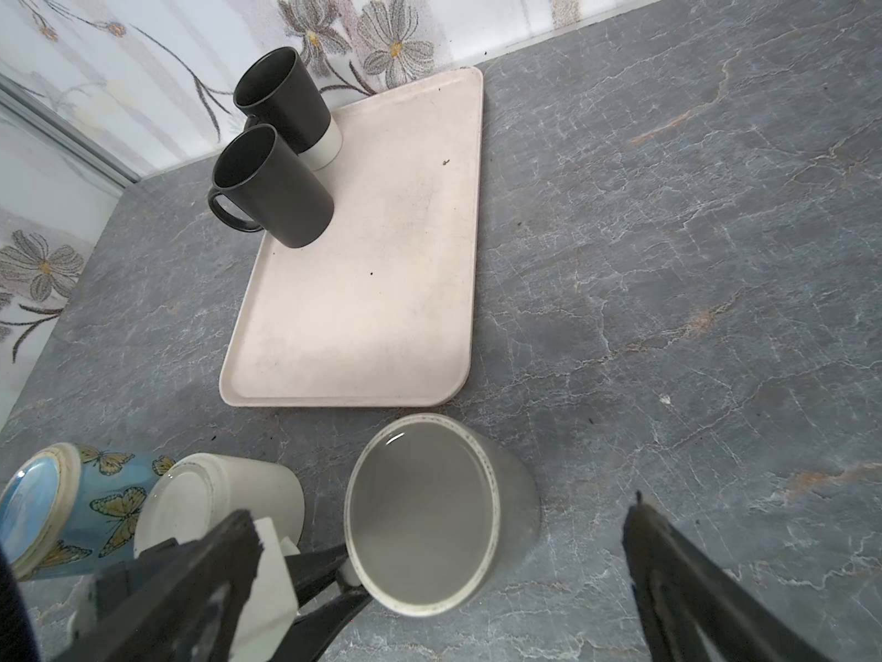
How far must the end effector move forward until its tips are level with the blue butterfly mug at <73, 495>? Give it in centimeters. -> approx. 11.8 cm
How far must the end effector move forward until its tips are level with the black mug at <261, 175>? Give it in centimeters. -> approx. 31.5 cm
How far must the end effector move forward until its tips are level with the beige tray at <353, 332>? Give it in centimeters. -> approx. 25.3 cm
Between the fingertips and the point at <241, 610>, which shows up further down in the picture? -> the point at <241, 610>
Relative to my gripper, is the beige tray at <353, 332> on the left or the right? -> left
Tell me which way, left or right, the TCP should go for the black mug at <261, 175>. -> left
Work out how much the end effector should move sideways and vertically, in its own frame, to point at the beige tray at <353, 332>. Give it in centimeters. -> 7.8 cm left, 8.5 cm down
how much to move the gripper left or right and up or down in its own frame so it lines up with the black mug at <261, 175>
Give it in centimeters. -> 16.5 cm left, 4.1 cm up
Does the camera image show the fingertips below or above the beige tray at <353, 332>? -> below
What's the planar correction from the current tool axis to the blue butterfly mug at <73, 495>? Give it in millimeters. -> 248 mm left, 129 mm down
